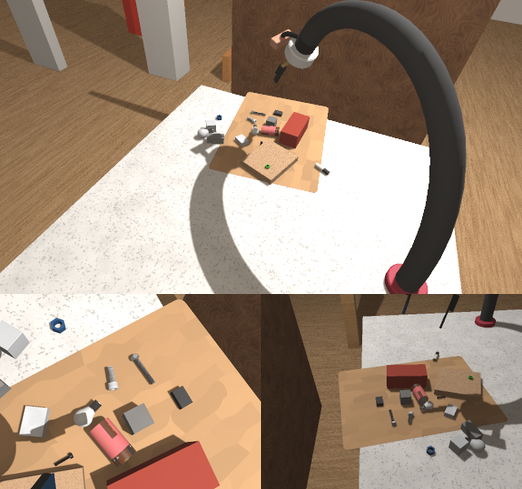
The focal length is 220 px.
the block at column 170, row 471 observed depth: 28 cm
the bolt at column 69, row 456 depth from viewpoint: 31 cm
the battery at column 112, row 442 depth from viewpoint: 30 cm
the bulb at column 86, row 414 observed depth: 31 cm
distance from the block at column 170, row 471 to the bulb at column 86, row 414: 13 cm
camera-to-surface at column 171, row 339 distance: 38 cm
d(the battery at column 112, row 442, the surface at column 110, row 299): 24 cm
